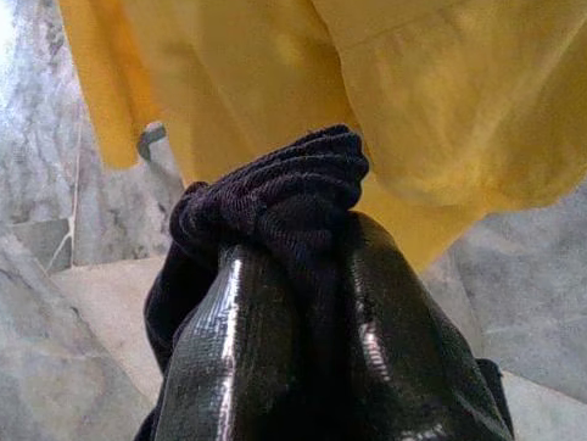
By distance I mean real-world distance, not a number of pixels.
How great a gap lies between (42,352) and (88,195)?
0.265 m

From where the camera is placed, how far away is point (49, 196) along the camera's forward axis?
819mm

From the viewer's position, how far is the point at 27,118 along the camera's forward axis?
0.888 metres

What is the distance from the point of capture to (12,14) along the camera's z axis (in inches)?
39.86

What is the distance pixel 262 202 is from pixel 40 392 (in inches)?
29.49

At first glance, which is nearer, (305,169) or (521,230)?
(305,169)

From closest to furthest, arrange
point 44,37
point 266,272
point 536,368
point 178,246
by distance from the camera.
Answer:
point 266,272
point 178,246
point 536,368
point 44,37

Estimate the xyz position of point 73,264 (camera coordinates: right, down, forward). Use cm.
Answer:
(-35.3, 7.1, 76.9)

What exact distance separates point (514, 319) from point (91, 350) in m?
0.638

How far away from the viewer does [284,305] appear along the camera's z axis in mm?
65

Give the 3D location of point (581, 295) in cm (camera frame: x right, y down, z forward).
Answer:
(45.1, 11.7, 79.2)

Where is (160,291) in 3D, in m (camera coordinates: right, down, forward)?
(-0.031, 0.016, 0.111)

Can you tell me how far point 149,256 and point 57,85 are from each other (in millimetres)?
421

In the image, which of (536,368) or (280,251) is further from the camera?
(536,368)

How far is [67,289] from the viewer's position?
751 mm

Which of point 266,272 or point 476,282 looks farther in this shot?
point 476,282

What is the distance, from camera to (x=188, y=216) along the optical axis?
0.087m

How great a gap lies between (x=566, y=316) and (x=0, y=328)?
863mm

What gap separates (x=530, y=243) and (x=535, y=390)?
234 mm

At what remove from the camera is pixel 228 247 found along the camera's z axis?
0.253 ft

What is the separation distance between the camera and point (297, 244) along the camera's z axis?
0.235 ft

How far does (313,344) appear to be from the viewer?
0.212 feet

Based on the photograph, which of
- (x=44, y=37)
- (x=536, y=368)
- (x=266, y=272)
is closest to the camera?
(x=266, y=272)
